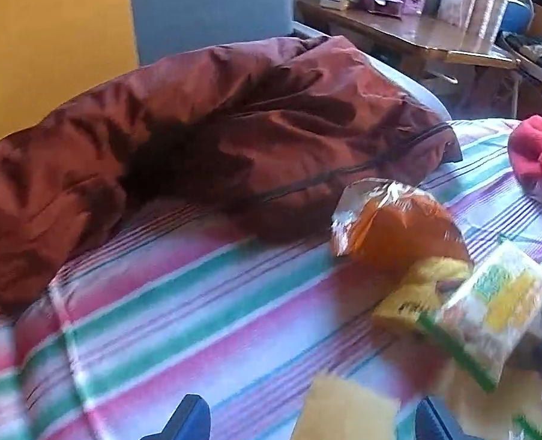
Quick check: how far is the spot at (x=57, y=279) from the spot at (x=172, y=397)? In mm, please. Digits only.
142
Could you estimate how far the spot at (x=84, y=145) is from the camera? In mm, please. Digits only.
243
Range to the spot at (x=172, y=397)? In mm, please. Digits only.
200
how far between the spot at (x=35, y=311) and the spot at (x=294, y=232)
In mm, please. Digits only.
218
